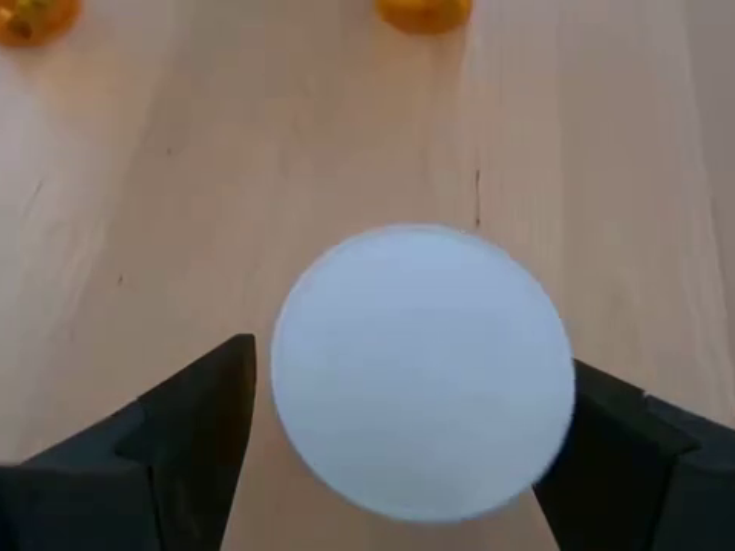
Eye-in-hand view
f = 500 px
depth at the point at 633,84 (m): 0.18
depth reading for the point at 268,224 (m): 0.15
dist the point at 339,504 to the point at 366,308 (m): 0.07
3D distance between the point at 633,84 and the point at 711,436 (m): 0.15
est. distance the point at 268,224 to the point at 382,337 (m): 0.09
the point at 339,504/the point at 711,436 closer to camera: point at 711,436
